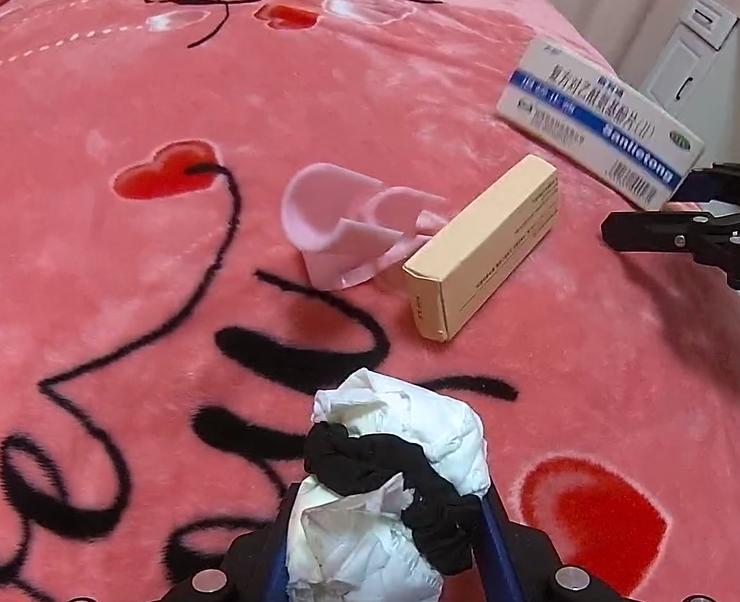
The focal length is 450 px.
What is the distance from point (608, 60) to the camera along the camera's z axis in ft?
5.121

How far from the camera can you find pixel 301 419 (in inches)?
5.14

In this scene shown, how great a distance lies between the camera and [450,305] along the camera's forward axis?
14.3 centimetres

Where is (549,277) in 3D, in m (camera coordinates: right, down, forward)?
(0.073, -0.012, 0.176)

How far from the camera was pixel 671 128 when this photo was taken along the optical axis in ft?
0.647

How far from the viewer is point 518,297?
168 millimetres

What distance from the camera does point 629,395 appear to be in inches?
5.89

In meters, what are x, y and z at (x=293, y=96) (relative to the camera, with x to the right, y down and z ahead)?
(-0.042, -0.117, 0.235)

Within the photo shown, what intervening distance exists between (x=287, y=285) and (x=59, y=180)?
0.455ft

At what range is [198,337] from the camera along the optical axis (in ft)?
0.463

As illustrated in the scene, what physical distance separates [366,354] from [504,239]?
0.211ft

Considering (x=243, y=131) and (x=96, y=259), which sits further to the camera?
(x=243, y=131)

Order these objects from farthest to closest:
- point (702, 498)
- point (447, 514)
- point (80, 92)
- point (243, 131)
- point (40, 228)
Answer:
point (80, 92) → point (243, 131) → point (40, 228) → point (702, 498) → point (447, 514)

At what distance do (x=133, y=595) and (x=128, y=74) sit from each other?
29.9cm

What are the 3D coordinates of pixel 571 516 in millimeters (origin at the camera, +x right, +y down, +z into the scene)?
(65, 66, 122)

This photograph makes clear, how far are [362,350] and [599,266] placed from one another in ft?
0.387

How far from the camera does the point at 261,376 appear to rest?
0.137 meters

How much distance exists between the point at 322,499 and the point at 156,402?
0.068m

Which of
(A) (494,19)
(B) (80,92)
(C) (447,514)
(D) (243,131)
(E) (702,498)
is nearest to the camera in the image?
(C) (447,514)

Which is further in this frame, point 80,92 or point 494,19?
point 494,19

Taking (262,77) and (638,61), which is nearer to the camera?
(262,77)

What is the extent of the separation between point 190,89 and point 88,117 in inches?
2.49

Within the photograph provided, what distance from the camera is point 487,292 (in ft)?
0.522
